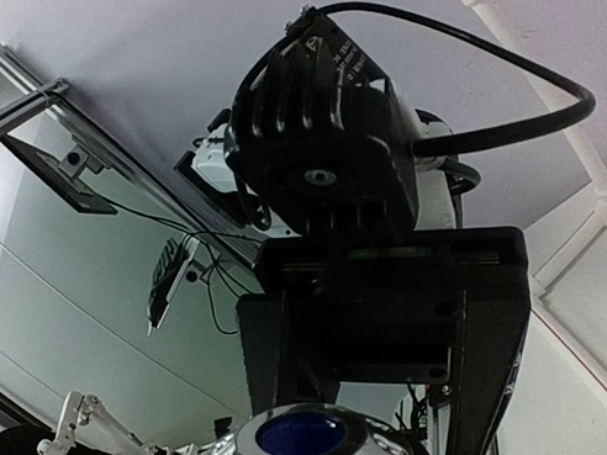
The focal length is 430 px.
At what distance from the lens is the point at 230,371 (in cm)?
170.4

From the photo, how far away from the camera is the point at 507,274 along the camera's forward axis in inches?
5.07

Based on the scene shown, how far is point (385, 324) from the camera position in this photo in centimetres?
15.2

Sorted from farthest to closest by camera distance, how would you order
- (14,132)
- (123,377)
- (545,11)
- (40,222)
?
1. (123,377)
2. (40,222)
3. (14,132)
4. (545,11)

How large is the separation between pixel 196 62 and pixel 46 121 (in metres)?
0.38

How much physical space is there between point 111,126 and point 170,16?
236mm

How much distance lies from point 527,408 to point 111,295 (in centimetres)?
154.3

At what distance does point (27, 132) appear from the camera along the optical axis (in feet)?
2.47

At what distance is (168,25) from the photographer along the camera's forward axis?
23.13 inches

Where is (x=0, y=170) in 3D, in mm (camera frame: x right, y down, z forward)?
(-1144, -222, 1321)

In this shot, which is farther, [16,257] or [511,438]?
[16,257]

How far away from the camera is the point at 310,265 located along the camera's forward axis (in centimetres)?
16.5

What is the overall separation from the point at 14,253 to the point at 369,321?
1.91 metres

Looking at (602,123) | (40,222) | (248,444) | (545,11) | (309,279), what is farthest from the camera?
(40,222)

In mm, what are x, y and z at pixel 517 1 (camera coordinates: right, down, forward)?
(295, -318, 485)

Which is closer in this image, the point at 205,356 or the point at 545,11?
the point at 545,11

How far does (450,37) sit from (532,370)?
46.2 cm

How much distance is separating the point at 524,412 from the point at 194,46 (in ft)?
2.25

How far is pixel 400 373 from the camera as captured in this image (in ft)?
0.55

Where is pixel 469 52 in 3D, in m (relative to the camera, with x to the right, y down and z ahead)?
(0.235, -0.252, 0.542)

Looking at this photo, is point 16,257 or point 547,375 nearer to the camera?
point 547,375

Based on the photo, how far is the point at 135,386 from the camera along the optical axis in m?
1.92

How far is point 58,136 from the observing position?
29.63 inches
